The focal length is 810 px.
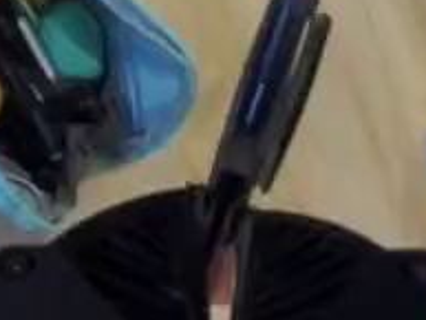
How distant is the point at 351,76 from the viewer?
52.9cm

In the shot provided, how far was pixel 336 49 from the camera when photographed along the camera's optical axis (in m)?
0.523

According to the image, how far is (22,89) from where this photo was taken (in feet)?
1.260

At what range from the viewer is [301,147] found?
50.5cm

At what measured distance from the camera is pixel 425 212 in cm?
55.6

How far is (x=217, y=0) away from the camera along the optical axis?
0.479 metres

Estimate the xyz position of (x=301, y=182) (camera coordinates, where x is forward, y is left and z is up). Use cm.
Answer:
(50.4, -5.5, -1.4)

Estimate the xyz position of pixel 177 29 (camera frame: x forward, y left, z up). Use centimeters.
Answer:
(46.5, 2.0, 7.5)

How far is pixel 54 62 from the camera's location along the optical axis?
0.398 metres

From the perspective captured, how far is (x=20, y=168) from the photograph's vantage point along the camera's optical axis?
383mm

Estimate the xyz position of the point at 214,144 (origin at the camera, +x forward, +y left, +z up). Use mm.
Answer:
(473, -1, 9)

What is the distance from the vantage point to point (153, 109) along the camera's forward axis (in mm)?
382
